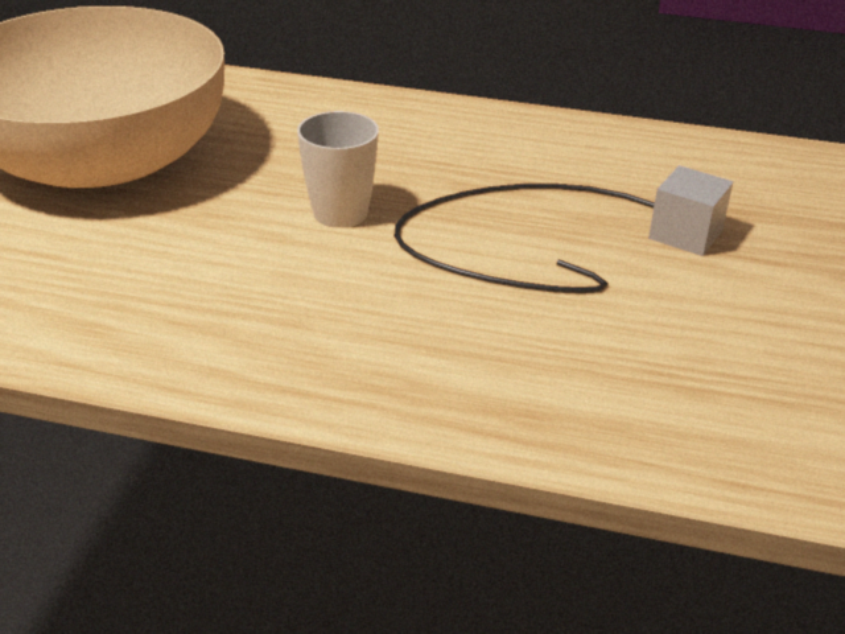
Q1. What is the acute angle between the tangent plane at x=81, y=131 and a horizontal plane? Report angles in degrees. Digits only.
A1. 89

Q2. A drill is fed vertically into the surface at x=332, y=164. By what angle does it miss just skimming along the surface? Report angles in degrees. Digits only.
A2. 4

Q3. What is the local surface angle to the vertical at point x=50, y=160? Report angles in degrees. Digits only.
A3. 16

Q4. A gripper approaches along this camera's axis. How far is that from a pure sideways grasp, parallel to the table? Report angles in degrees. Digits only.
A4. 37

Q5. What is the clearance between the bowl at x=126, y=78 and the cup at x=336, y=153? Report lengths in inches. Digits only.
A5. 4

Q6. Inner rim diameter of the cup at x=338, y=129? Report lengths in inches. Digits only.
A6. 3

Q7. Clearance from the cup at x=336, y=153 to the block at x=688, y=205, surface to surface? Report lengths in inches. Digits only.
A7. 10

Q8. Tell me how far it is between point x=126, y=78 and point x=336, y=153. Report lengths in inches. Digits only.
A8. 13

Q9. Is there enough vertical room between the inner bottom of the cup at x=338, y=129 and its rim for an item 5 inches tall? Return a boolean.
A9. false

